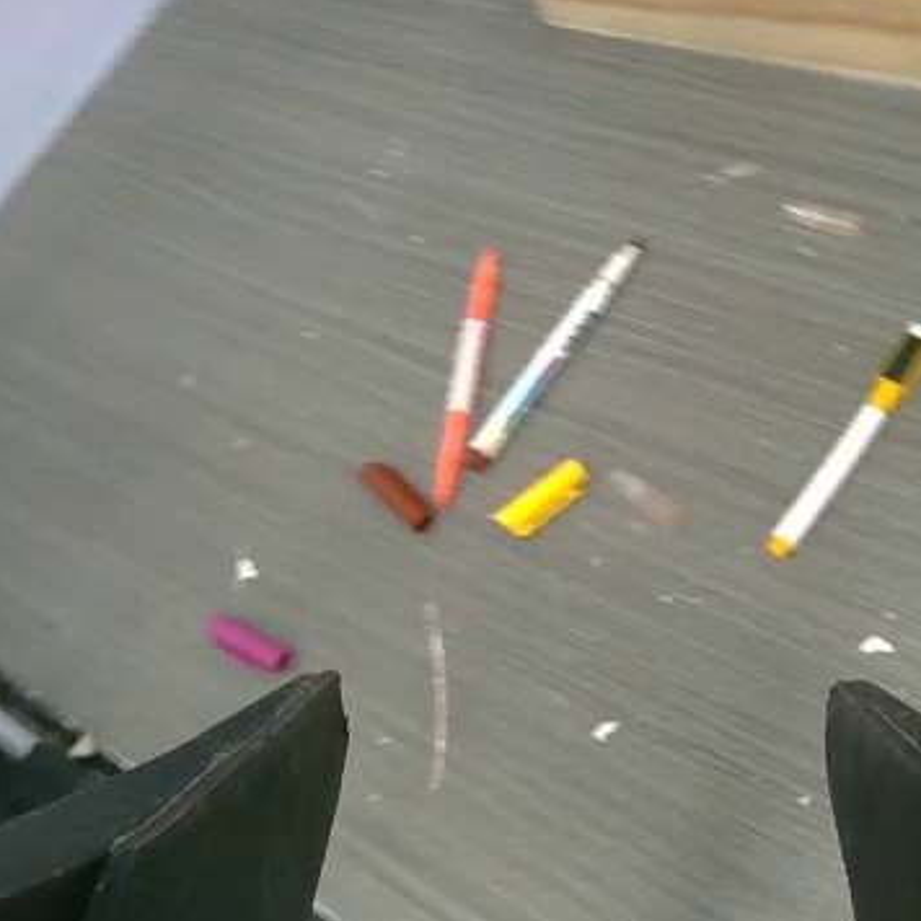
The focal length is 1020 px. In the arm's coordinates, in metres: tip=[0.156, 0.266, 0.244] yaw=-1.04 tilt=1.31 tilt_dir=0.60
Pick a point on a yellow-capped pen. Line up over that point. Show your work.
Yellow-capped pen: pixel (906, 366)
Where the gripper would land: (773, 896)
Gap right in the image: about 0.070 m
Gap up in the image: about 0.199 m
Image right, in the arm's axes = (cos(yaw), sin(yaw)) = (cos(-1.04), sin(-1.04)) = (0.506, -0.862)
Image up, in the arm's axes = (-sin(yaw), cos(yaw)) = (0.862, 0.506)
Move = gap right * image right + gap up * image up = 0.070 * (0.506, -0.862) + 0.199 * (0.862, 0.506) = (0.207, 0.040) m
New position = tip + move = (0.156, 0.266) + (0.207, 0.040) = (0.363, 0.306) m
Length of the move = sqrt(0.207^2 + 0.040^2) = 0.211 m
Lined up before the move (within 0.02 m)? 0.211 >= 0.02, so no
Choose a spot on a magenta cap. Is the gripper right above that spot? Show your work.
Magenta cap: pixel (234, 637)
Where the gripper would land: (773, 896)
Gap right in the image: about -0.222 m
Gap up in the image: about 0.115 m
Image right, in the arm's axes = (cos(yaw), sin(yaw)) = (cos(-1.04), sin(-1.04)) = (0.506, -0.862)
Image up, in the arm's axes = (-sin(yaw), cos(yaw)) = (0.862, 0.506)
Move = gap right * image right + gap up * image up = -0.222 * (0.506, -0.862) + 0.115 * (0.862, 0.506) = (-0.013, 0.250) m
New position = tip + move = (0.156, 0.266) + (-0.013, 0.250) = (0.143, 0.516) m
Length of the move = sqrt((-0.013)^2 + 0.250^2) = 0.250 m
Lined up (within 0.02 m)? 0.250 >= 0.02, so no
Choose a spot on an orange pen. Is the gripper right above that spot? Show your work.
Orange pen: pixel (482, 301)
Where the gripper would land: (773, 896)
Gap right in the image: about -0.114 m
Gap up in the image: about 0.274 m
Image right, in the arm's axes = (cos(yaw), sin(yaw)) = (cos(-1.04), sin(-1.04)) = (0.506, -0.862)
Image up, in the arm's axes = (-sin(yaw), cos(yaw)) = (0.862, 0.506)
Move = gap right * image right + gap up * image up = -0.114 * (0.506, -0.862) + 0.274 * (0.862, 0.506) = (0.179, 0.237) m
New position = tip + move = (0.156, 0.266) + (0.179, 0.237) = (0.335, 0.503) m
Length of the move = sqrt(0.179^2 + 0.237^2) = 0.297 m
Lined up (within 0.02 m)? 0.297 >= 0.02, so no
